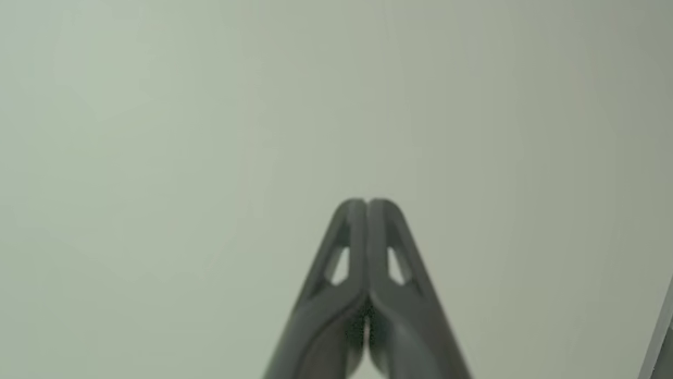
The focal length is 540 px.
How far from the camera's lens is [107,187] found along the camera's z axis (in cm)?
78.6

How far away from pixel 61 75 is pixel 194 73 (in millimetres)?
176

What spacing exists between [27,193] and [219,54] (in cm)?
36.9

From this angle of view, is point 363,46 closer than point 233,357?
Yes

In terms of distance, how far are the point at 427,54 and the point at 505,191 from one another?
0.735 ft

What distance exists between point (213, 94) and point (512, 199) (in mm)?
435

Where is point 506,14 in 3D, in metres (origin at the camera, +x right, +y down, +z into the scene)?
(0.205, -0.211, 0.627)

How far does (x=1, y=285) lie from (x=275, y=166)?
0.519m

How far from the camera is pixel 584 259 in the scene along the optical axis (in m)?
0.775

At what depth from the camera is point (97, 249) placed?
2.761 feet

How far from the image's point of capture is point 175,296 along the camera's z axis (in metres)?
0.873

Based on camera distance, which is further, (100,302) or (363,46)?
(100,302)

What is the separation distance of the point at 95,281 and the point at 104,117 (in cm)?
29.2

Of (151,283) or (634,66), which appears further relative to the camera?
(151,283)

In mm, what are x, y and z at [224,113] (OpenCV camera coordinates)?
(-149, -101, 718)

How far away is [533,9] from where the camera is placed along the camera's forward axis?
0.620m

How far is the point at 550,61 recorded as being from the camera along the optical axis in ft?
2.123

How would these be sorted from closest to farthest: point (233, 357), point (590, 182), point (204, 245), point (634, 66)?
1. point (634, 66)
2. point (590, 182)
3. point (204, 245)
4. point (233, 357)

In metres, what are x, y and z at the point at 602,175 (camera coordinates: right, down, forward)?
(0.369, -0.019, 0.711)

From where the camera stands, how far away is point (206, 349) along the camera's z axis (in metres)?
0.922

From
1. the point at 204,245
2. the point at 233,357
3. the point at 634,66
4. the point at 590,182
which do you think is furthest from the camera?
the point at 233,357

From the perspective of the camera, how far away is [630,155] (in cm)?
69.2

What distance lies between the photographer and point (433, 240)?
78.2 cm
